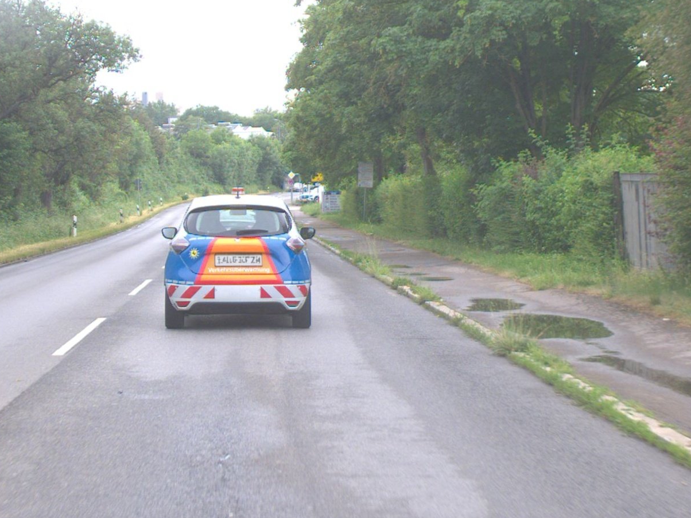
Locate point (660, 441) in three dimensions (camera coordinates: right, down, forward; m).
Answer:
(1.99, 1.14, 12.53)

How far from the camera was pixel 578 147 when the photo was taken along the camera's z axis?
49007 millimetres

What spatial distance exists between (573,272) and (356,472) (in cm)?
2367

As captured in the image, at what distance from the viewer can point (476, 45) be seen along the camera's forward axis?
45650 mm

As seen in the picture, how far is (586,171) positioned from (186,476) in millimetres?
29723

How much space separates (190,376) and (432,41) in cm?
2981

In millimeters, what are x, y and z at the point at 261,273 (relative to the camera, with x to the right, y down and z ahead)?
(-920, 166, 21709)

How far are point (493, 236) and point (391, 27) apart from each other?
6123 mm

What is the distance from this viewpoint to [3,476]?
11.2 meters

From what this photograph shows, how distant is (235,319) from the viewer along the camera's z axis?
21664mm

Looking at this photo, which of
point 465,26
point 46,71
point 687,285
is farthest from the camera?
point 46,71

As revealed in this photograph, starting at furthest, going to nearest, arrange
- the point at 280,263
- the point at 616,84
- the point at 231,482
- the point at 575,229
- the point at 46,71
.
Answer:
the point at 46,71 → the point at 616,84 → the point at 575,229 → the point at 280,263 → the point at 231,482

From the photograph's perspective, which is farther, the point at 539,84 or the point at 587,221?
the point at 539,84

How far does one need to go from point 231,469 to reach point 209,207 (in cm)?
1058

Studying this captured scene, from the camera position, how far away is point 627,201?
34.8 meters

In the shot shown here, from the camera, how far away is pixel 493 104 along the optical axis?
49.4 metres

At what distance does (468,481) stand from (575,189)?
27674mm

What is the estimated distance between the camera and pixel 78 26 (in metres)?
70.7

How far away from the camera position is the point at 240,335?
2265 centimetres

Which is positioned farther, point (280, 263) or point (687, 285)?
point (687, 285)

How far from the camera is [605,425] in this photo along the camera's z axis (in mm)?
14039

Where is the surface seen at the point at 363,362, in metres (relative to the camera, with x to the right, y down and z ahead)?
(0.17, 1.01, 19.33)

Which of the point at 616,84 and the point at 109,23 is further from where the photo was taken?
the point at 109,23
